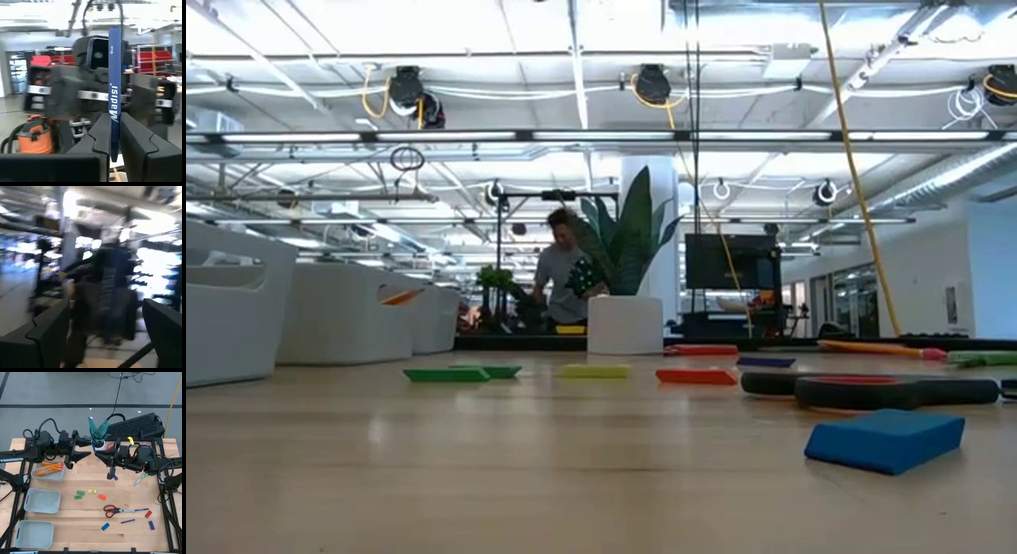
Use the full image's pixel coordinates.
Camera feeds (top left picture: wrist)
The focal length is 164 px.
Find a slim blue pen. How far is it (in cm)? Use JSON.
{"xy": [113, 86], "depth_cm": 9.9}
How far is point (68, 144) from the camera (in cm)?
57.6
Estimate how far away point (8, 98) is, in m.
5.566
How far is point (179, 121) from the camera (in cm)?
312.8
